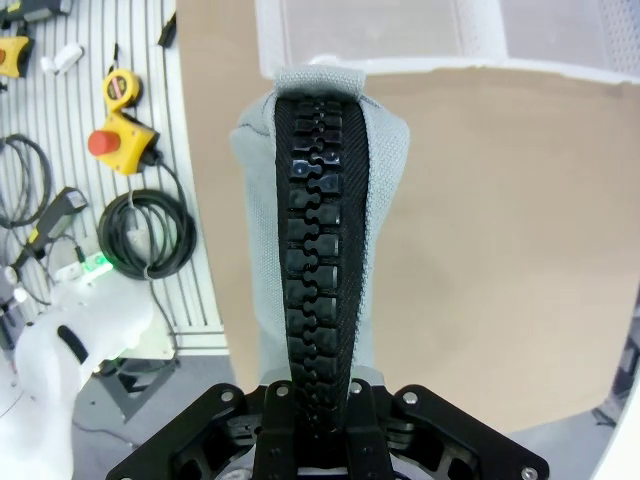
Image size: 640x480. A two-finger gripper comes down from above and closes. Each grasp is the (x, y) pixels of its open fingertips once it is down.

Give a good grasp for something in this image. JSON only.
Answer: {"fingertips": [[100, 120], [103, 171]]}

